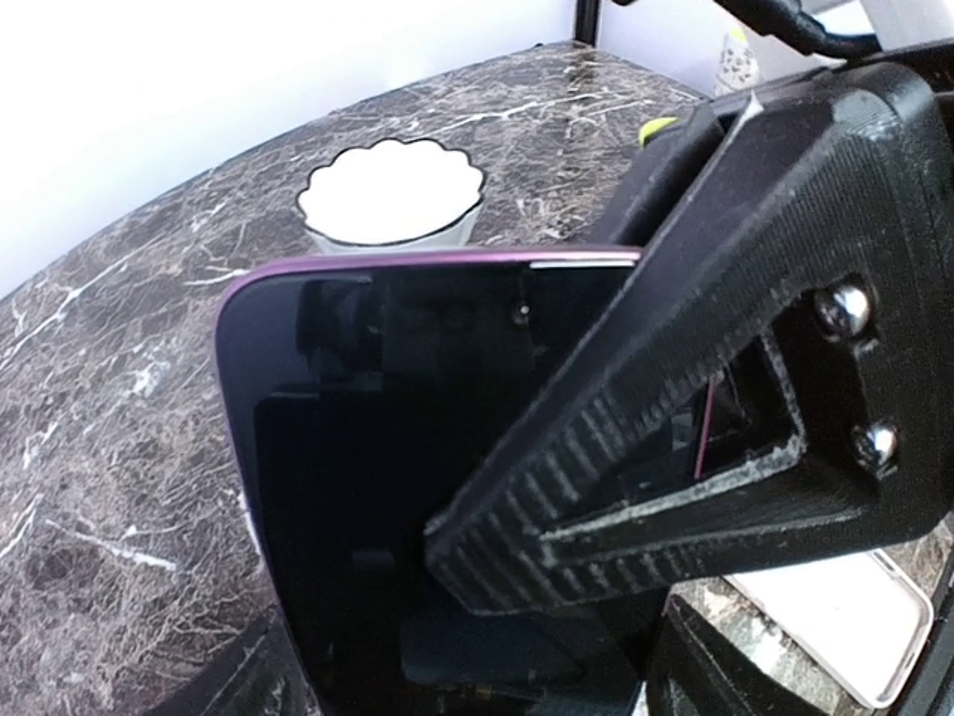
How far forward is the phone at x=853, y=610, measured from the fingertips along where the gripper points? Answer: 6.8 centimetres
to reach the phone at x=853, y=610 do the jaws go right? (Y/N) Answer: Y
